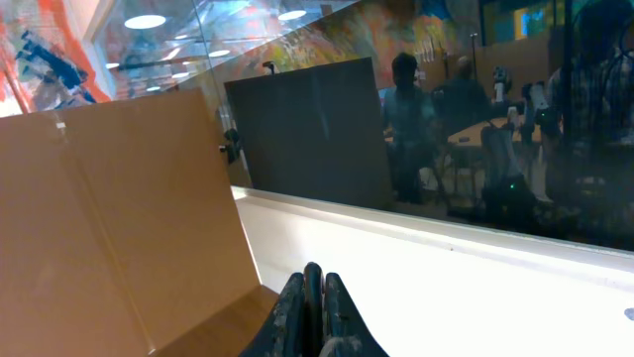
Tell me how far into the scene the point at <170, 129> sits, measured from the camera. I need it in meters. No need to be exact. ~1.04 meters
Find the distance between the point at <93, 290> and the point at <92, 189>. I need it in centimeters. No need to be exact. ~29 centimeters
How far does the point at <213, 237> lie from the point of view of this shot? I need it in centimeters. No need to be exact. ~115 centimeters
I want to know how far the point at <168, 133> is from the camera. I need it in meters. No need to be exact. ~1.03 meters
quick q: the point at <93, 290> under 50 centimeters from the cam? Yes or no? no
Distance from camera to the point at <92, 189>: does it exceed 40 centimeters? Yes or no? yes
